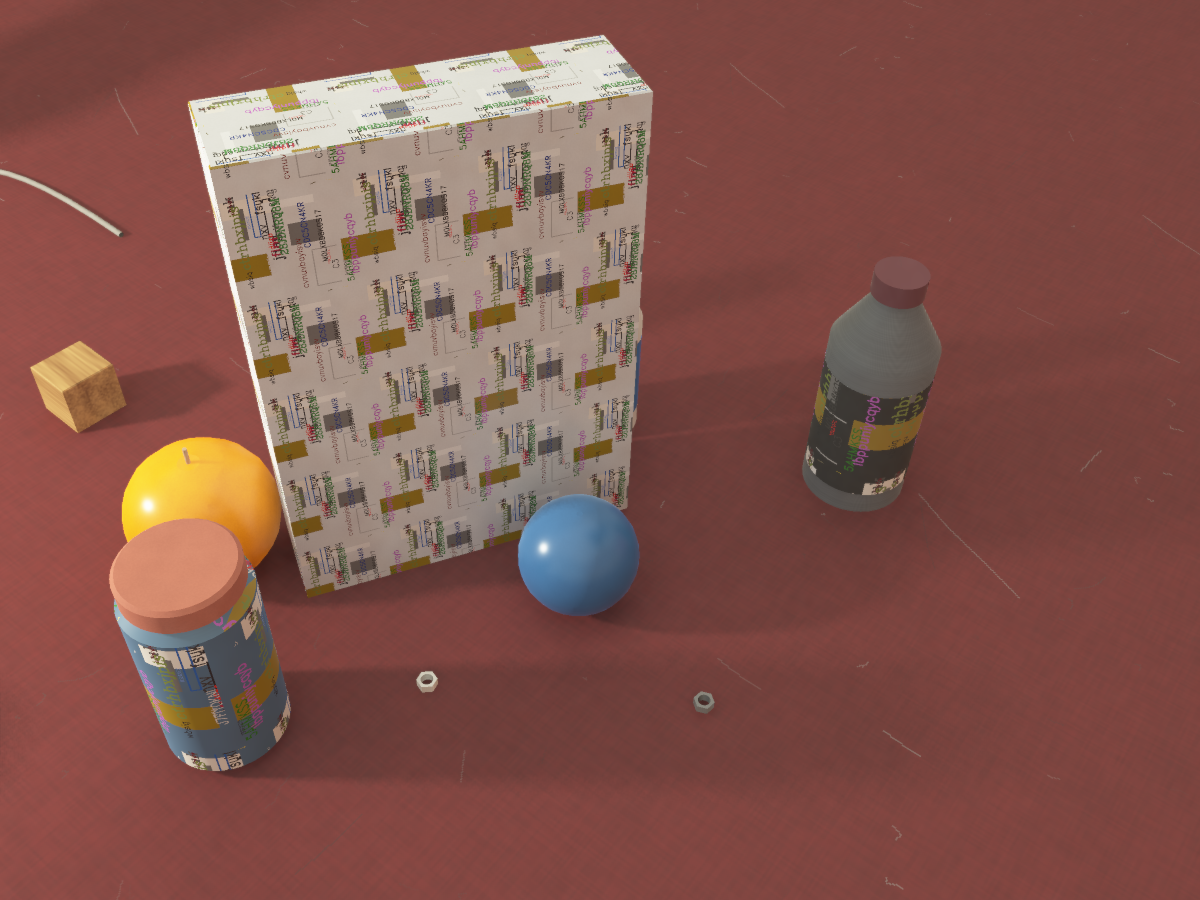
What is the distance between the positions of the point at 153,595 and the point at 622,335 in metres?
0.265

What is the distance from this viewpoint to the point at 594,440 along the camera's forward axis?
680 mm

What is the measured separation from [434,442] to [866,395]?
24.1 centimetres

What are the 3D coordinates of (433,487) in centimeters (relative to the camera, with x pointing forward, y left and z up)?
(65.6, 9.1, -2.0)

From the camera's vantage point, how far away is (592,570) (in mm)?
631

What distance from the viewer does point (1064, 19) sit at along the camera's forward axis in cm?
123.4

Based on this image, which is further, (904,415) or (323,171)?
(904,415)

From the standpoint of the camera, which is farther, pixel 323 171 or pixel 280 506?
pixel 280 506

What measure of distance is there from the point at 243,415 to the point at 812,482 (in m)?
0.367

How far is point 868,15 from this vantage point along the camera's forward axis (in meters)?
1.228

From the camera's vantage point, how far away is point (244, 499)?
2.112 ft

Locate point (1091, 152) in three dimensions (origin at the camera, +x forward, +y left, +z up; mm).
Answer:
(1047, -427, 258)

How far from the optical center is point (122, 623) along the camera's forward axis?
1.737ft

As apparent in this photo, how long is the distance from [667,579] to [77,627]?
12.89 inches

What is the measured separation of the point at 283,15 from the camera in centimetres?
119.3

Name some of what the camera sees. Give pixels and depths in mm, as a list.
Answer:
- block (78, 386): 749 mm
- bottle (873, 391): 670 mm

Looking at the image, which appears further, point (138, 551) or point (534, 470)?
point (534, 470)

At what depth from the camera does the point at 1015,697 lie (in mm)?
643
